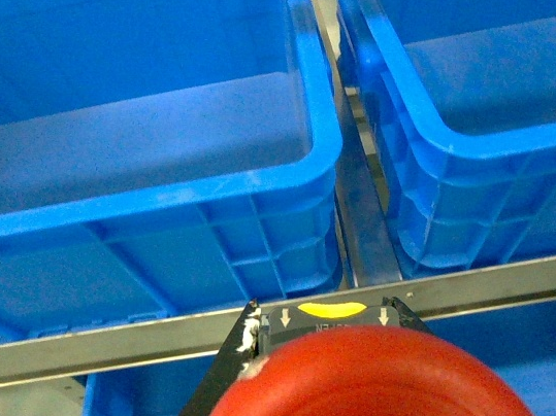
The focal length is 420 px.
What's the distance from my viewpoint to the red button located at (x=370, y=397)? (Unit: millimetres)

65

Of point (x=127, y=346) and point (x=334, y=355), which has the smaller depth?

point (x=334, y=355)

What's the depth of point (x=195, y=132) in this frame? (Unit: millimetres)

479

Out of point (x=177, y=95) and point (x=345, y=314), which is closer in?

point (x=345, y=314)

Depth to point (x=347, y=199), please. (Unit: millimetres)

367

In this picture, how far from the camera is point (x=201, y=242)? (Unit: millimetres)

250

Measure point (x=195, y=132) to the red button located at (x=370, y=397), straight line. (Unit: millimetres)

444

